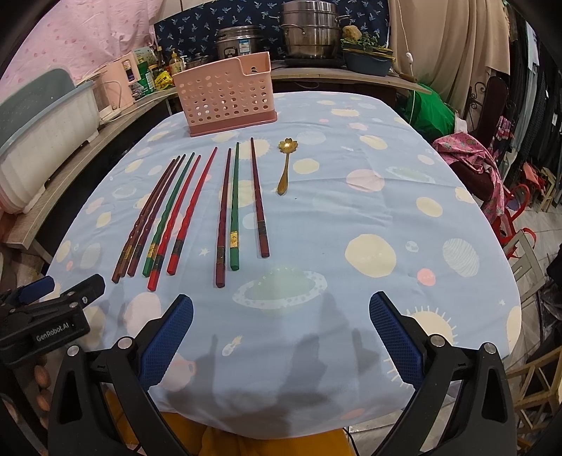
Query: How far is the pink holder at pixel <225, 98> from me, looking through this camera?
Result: approx. 13.5 in
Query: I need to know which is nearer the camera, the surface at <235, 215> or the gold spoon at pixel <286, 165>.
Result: the surface at <235, 215>
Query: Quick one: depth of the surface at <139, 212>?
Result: approx. 10.2 in
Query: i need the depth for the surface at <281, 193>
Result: approx. 9.7 in
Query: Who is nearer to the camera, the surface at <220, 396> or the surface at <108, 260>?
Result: the surface at <220, 396>
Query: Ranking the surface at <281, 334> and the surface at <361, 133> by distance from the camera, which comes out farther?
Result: the surface at <361, 133>
